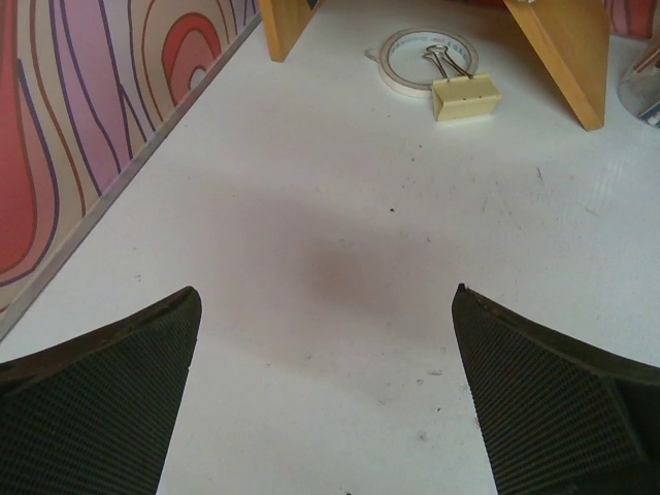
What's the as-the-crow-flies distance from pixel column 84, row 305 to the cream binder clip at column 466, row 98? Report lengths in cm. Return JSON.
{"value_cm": 33.3}
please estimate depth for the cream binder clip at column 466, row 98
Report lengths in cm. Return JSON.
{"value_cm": 33.4}
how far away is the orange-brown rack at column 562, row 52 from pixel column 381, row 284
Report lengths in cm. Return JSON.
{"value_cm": 22.3}
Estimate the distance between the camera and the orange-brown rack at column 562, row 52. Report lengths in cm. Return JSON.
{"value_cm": 30.2}
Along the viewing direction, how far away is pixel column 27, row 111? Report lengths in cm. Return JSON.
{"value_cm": 29.6}
